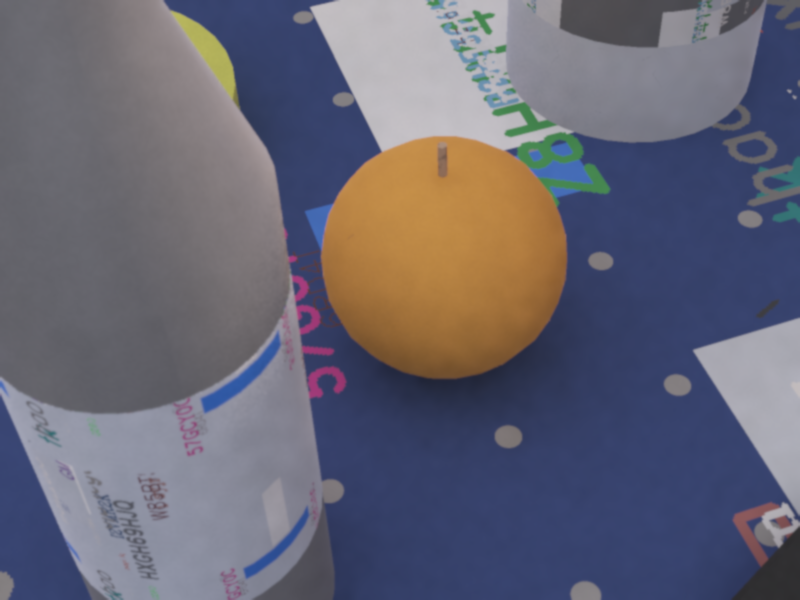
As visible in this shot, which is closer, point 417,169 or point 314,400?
point 417,169

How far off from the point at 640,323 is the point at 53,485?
0.637 feet

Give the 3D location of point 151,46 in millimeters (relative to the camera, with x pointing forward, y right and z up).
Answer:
(196, -38, 39)

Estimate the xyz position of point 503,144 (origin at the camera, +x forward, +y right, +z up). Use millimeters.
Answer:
(440, 35, 53)

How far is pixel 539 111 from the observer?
449mm

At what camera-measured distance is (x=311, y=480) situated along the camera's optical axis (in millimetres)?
283

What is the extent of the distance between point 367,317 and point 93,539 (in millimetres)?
105

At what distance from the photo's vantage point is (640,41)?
407mm

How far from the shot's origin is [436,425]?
363mm

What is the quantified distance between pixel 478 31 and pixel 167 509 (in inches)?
11.13

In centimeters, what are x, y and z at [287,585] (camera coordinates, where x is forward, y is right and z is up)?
(29.2, -2.6, -6.5)

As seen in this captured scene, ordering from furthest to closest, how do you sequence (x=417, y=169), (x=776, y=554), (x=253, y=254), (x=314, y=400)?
(x=314, y=400), (x=417, y=169), (x=776, y=554), (x=253, y=254)

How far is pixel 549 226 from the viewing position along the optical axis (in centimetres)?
34.4

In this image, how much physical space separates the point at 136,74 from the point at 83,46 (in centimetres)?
1.0

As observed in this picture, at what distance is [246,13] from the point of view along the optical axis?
1.625ft

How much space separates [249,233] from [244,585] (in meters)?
0.096

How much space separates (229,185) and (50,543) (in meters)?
0.167

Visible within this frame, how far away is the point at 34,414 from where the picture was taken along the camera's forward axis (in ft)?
0.765

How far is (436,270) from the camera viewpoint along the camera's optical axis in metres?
0.329

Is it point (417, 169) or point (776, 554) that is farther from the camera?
point (417, 169)

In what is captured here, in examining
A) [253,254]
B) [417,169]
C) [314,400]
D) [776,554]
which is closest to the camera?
[253,254]

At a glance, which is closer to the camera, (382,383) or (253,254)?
(253,254)

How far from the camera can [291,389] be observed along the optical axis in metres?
0.255
